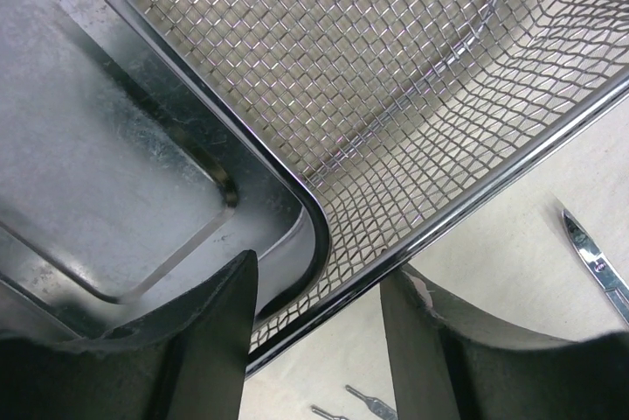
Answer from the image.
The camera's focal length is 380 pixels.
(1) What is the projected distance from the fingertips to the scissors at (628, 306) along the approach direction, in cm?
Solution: 0.9
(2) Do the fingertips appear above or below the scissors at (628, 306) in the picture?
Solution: above
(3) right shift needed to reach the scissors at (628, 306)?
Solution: yes
